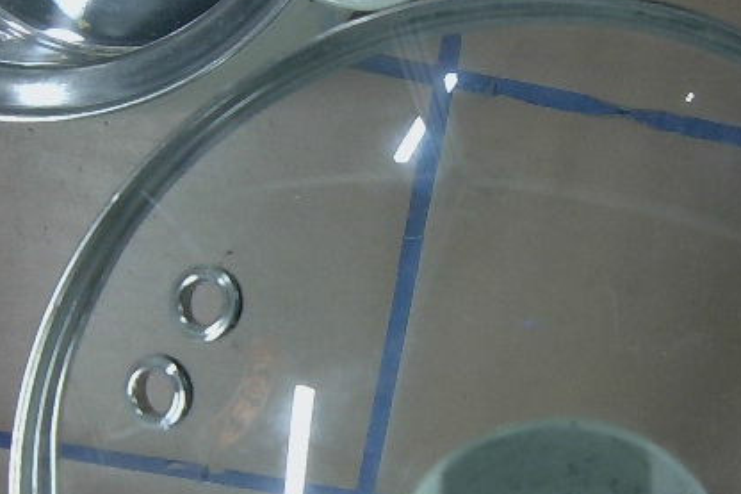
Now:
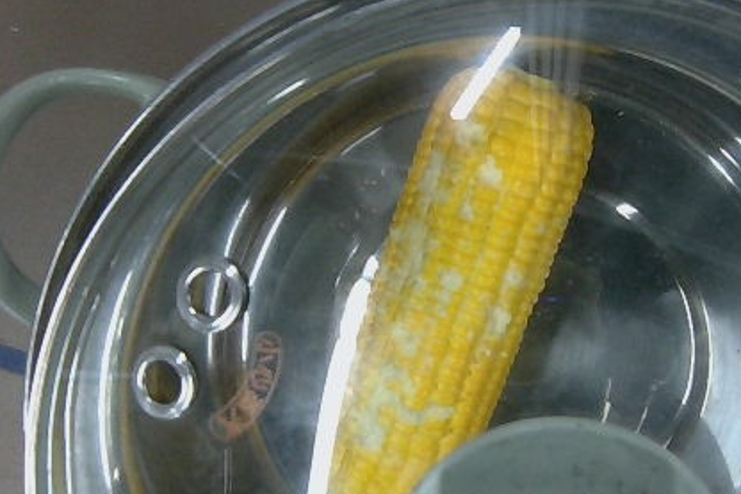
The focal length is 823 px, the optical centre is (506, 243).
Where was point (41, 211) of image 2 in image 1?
out of view
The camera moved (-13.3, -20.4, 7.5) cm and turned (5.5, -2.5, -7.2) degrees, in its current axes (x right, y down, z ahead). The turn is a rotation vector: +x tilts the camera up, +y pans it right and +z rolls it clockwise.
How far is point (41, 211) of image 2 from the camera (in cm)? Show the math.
In image 1: out of view, so can't triangulate
Estimated depth ≈ 33.0 cm
